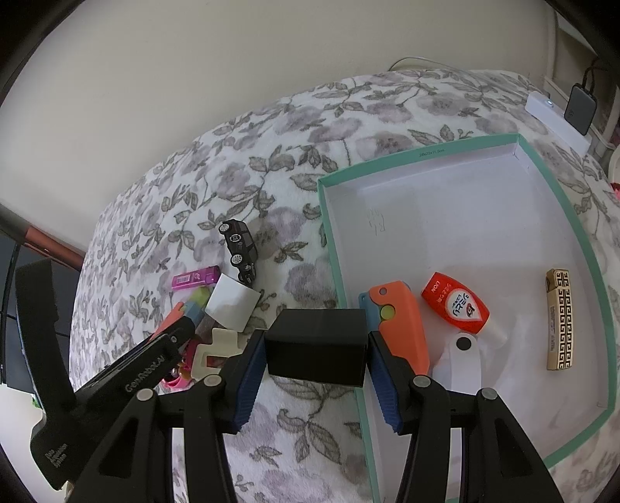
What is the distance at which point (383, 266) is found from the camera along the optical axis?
18.6cm

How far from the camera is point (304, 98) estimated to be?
0.314 metres

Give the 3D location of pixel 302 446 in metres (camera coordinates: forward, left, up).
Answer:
(0.160, 0.010, -0.145)

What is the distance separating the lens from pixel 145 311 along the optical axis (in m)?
0.285

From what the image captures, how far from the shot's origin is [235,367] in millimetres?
85

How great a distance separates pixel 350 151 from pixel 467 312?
0.202 metres

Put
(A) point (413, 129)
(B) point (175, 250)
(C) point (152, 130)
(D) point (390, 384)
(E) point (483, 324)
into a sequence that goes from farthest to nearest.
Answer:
(C) point (152, 130) > (B) point (175, 250) > (A) point (413, 129) > (E) point (483, 324) > (D) point (390, 384)

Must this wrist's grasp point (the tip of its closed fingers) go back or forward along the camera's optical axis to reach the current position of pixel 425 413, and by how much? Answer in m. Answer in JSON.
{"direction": "back", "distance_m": 0.071}

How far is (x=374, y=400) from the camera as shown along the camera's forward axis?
15.3 centimetres

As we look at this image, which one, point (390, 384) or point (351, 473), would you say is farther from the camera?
point (351, 473)

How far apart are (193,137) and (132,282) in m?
0.342

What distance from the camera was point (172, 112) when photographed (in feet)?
1.166

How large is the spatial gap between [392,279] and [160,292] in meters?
0.293

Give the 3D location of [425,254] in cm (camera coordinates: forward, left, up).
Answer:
(17.6, -8.9, 1.5)

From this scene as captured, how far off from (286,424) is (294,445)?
0.070 ft

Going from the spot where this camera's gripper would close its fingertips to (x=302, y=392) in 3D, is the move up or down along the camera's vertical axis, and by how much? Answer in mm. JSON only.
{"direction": "down", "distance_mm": 61}

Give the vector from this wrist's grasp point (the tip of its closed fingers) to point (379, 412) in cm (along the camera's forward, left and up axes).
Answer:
(2.1, -4.7, -6.7)

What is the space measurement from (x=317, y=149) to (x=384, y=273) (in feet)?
0.566

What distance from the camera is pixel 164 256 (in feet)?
0.967

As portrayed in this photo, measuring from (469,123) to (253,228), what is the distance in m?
0.289

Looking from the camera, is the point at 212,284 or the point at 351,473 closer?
the point at 351,473

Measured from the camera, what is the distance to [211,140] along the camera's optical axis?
0.372 meters

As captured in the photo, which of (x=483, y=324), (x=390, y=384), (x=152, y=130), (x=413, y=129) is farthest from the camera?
(x=152, y=130)

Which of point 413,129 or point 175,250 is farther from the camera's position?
point 175,250

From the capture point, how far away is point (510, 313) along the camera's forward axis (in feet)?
0.444

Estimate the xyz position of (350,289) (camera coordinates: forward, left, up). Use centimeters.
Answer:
(19.0, -2.9, -1.3)

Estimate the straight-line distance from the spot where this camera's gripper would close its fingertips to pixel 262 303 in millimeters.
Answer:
100
